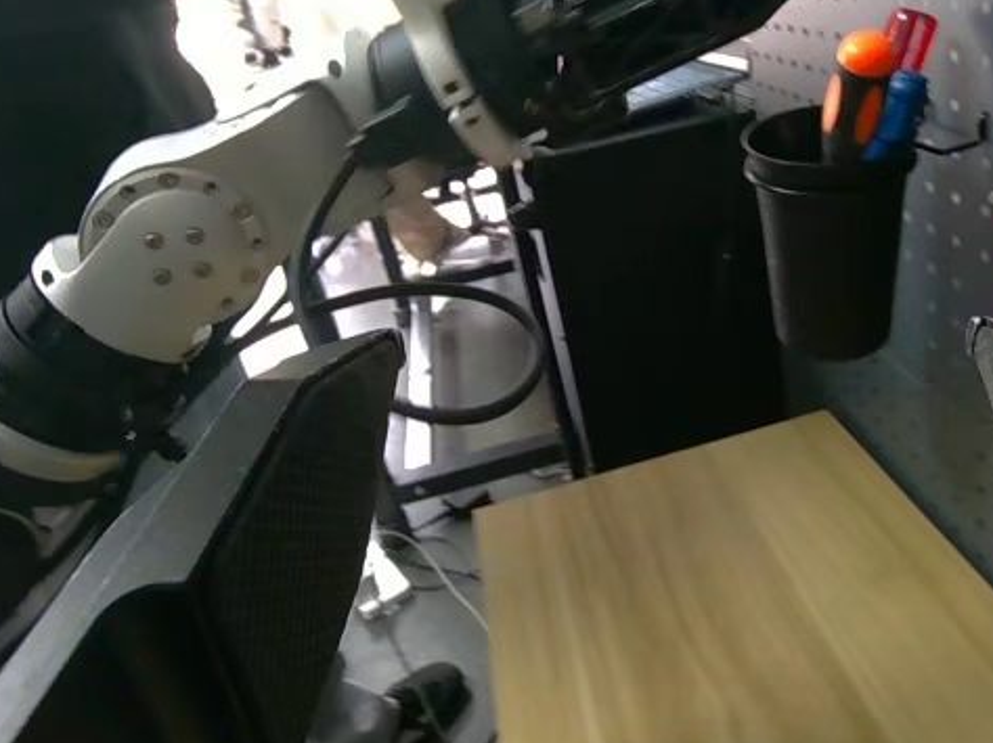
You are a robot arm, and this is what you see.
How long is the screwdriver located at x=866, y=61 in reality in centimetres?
6.0
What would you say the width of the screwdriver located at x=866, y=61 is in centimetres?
2.5
